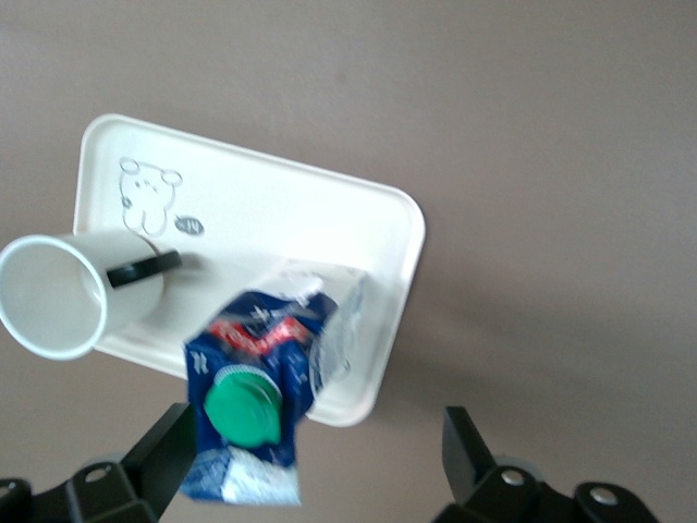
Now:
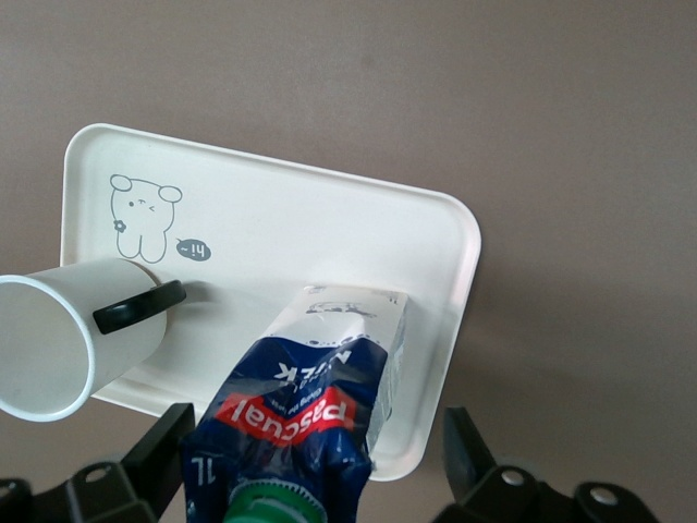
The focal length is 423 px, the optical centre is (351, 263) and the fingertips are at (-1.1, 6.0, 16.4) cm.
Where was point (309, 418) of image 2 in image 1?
[273, 336]
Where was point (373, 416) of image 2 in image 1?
[322, 348]
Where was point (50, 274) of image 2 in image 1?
[69, 238]
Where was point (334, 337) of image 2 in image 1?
[298, 292]
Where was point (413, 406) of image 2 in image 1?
[367, 364]
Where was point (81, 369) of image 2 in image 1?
[92, 316]
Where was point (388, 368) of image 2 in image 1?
[343, 325]
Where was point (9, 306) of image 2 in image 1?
[33, 262]
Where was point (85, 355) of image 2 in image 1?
[97, 304]
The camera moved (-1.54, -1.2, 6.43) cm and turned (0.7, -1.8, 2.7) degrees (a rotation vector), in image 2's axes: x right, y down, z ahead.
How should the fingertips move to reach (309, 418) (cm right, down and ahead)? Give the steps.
Same point in image 1: (273, 336)
Lens distortion: small
With the camera's turn undone = (273, 336) rotated by (-0.7, 1.8, -2.7) degrees = (290, 344)
Parallax in y = 344 - 418 = -74 px
Pixels from centre = 344 - 263 = 81 px
Depth = (focal length * move down - pixels from centre * move ahead) / parallax = (423 * (-1.2) - 81 * 6.43) / (-74) = (-507.6 - 520.83) / (-74) = -1028.43 / (-74) = 13.9 cm
Right of the camera = (x - centre x) * depth / focal length = (309 - 351) * 13.9 / 423 = -1.4 cm
Down from the camera = (y - centre y) * depth / focal length = (418 - 263) * 13.9 / 423 = 5.1 cm
Offset = (right, down, depth) - fingertips = (-1.4, 5.1, 13.9) - (-1.1, 6.0, 16.4) = (-0.3, -0.9, -2.5) cm
Is that point where the fingertips would close? maybe
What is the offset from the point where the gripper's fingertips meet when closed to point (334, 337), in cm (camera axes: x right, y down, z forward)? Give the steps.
Same point in image 1: (298, 292)
Lens distortion: small
With the camera's turn undone = (298, 292) rotated by (-0.7, 1.8, -2.7) degrees = (313, 299)
Parallax in y = 299 - 337 = -38 px
Pixels from centre = 299 - 263 = 36 px
Depth = (focal length * move down - pixels from centre * move ahead) / parallax = (423 * (-1.2) - 36 * 6.43) / (-38) = (-507.6 - 231.48) / (-38) = -739.08 / (-38) = 19.4 cm
Right of the camera = (x - centre x) * depth / focal length = (334 - 351) * 19.4 / 423 = -0.8 cm
Down from the camera = (y - centre y) * depth / focal length = (337 - 263) * 19.4 / 423 = 3.4 cm
Offset = (right, down, depth) - fingertips = (-0.8, 3.4, 19.4) - (-1.1, 6.0, 16.4) = (0.3, -2.6, 3.0) cm
Is that point where the fingertips would close? no
